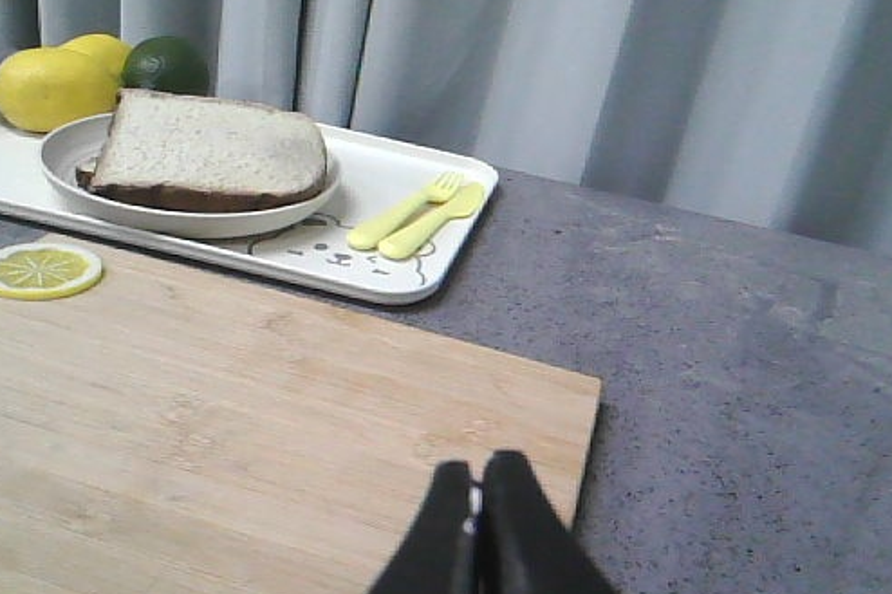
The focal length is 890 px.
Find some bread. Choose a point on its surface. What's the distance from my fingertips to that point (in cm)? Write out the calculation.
Where the fingertips would meet: at (495, 524), depth ≈ 11.7 cm
Bread: at (179, 152), depth ≈ 56.8 cm
Ahead = object depth - fingertip depth = 56.8 - 11.7 = 45.1 cm
Right of the fingertips ≈ -19.0 cm
Down from the fingertips ≈ -11.4 cm
Total distance = sqrt(ahead^2 + right^2 + down^2) = sqrt(45.1^2 + (-19.0)^2 + (-11.4)^2) = 50.2 cm
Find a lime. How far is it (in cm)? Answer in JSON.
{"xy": [163, 62], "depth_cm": 71.1}
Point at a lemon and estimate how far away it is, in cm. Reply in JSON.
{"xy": [42, 269], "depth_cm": 47.0}
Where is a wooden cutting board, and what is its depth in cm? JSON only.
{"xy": [167, 464], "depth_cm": 35.9}
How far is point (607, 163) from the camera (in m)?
0.806
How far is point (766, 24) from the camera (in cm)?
73.4
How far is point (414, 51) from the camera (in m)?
0.795
